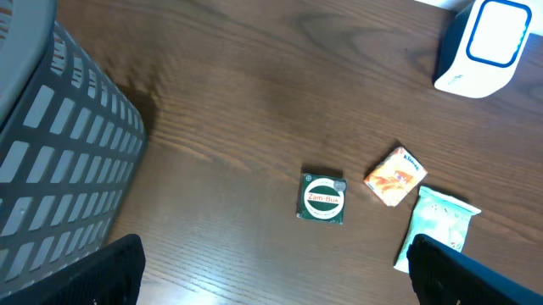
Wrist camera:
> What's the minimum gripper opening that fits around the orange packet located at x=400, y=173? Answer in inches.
3.0 inches
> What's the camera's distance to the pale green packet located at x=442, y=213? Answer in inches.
15.4 inches
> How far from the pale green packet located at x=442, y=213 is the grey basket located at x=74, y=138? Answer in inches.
17.5 inches
